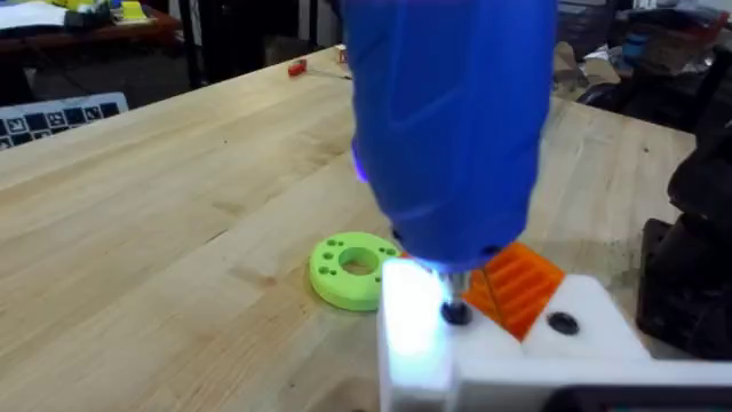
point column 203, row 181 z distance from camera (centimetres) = 49.3
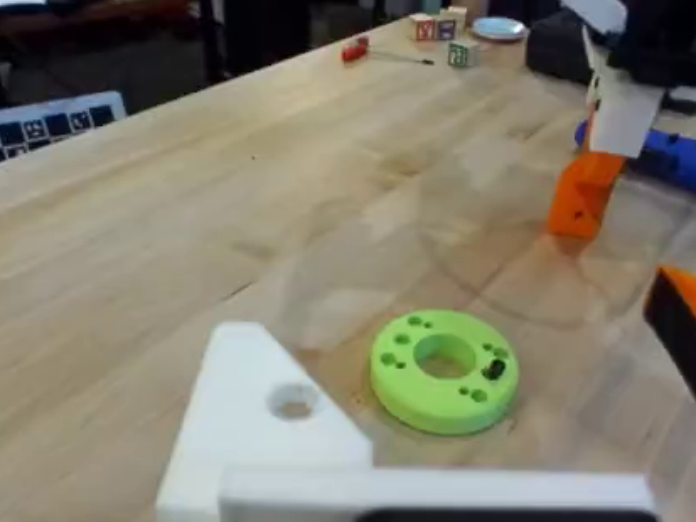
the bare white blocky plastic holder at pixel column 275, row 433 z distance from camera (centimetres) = 10.5
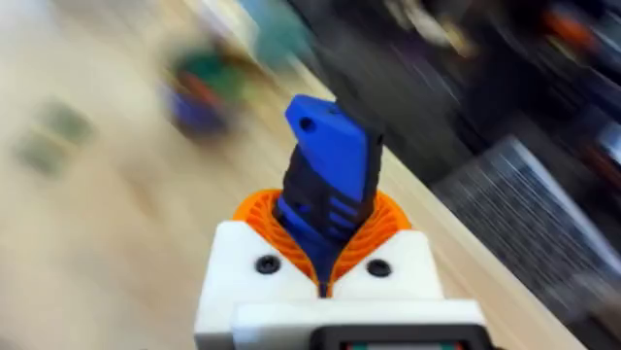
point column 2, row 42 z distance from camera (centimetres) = 53.7
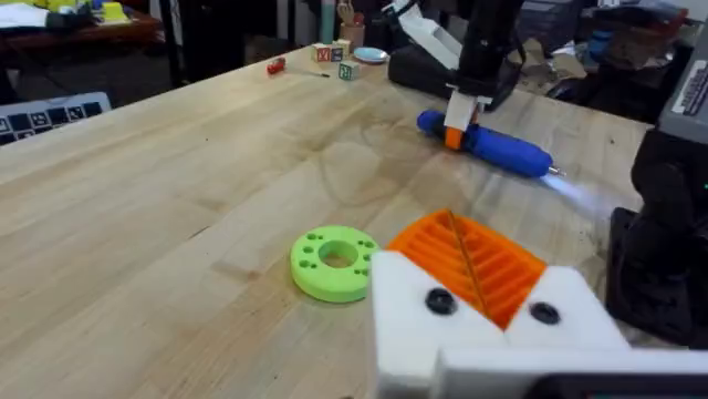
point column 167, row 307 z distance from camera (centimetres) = 33.7
